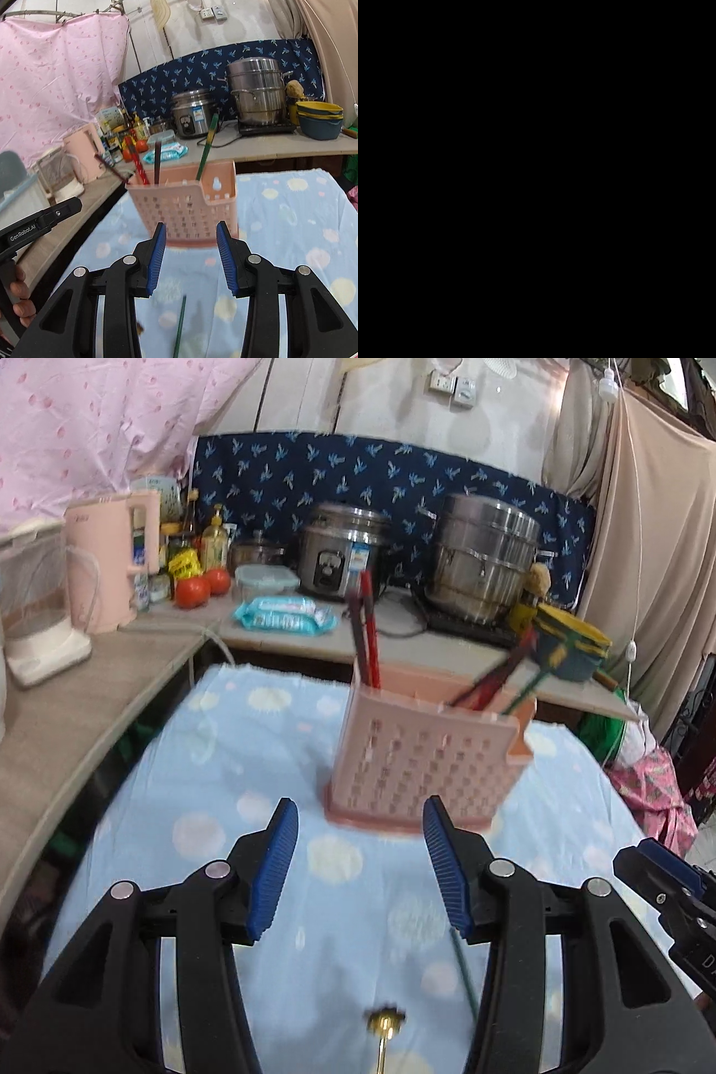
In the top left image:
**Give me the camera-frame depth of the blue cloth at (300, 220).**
~27.7 cm

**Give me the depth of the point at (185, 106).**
~82.0 cm

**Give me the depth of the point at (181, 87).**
~102.9 cm

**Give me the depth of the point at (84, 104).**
~90.1 cm

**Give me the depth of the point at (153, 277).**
~7.2 cm

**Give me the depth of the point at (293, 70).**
~70.1 cm

